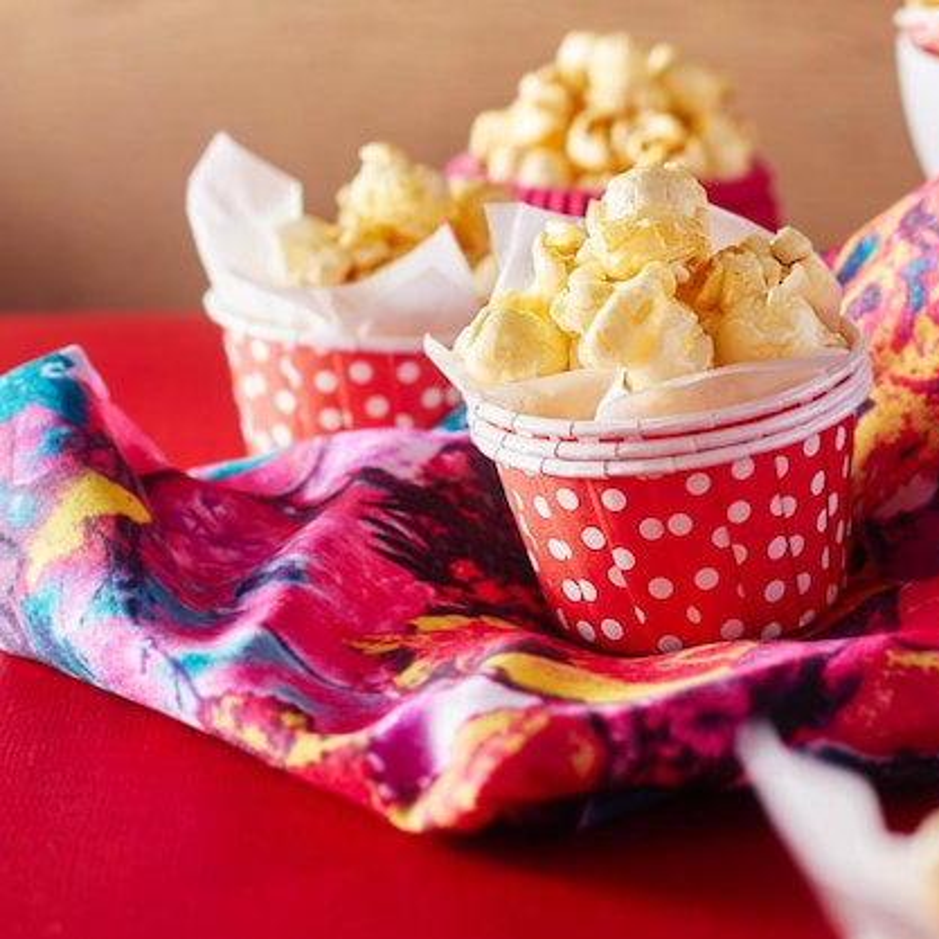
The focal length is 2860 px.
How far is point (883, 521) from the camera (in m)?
0.527
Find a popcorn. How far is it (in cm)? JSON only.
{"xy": [651, 296], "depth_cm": 47.0}
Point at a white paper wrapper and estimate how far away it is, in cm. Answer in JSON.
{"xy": [611, 383], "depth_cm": 48.0}
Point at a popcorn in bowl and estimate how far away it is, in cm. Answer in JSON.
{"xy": [669, 417], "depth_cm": 47.5}
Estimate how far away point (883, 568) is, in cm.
52.7
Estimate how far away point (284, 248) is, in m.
0.612
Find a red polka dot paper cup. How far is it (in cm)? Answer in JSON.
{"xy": [687, 525], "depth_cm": 48.8}
